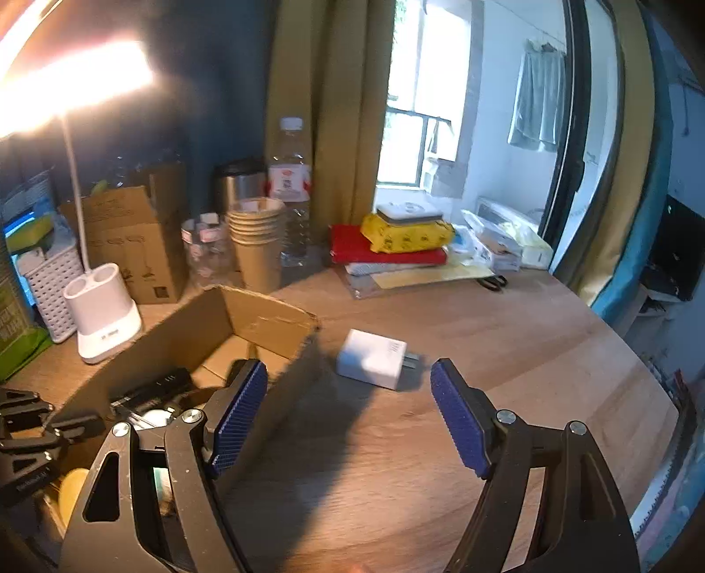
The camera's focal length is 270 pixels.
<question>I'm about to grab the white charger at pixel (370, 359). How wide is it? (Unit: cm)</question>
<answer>5.8 centimeters</answer>
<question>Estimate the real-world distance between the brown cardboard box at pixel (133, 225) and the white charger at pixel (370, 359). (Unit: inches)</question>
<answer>12.4 inches</answer>
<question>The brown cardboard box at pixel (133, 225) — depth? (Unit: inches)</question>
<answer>9.8 inches</answer>
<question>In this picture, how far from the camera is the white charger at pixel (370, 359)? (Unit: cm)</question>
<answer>24.0 centimeters</answer>
